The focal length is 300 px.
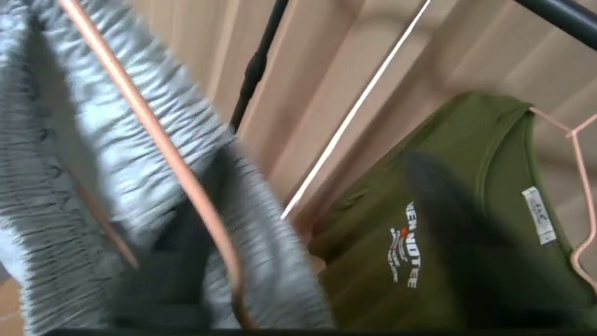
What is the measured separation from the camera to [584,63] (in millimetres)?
384

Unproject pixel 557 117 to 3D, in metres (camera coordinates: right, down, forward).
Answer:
(0.377, -0.075, 0.428)

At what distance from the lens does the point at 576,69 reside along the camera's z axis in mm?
391

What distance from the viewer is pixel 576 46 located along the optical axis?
382 millimetres

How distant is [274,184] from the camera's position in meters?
0.846

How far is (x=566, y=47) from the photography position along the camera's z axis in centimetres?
38.8

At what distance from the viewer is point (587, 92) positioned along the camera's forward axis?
1.301ft

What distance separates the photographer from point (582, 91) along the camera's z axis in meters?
0.398

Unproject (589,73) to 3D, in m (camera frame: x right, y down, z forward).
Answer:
(0.380, -0.124, 0.385)

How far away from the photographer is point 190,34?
2.612 feet

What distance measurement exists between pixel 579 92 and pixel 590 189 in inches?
7.02

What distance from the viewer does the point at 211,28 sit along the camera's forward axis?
77.8 centimetres

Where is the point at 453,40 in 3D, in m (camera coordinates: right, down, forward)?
(0.247, -0.201, 0.467)
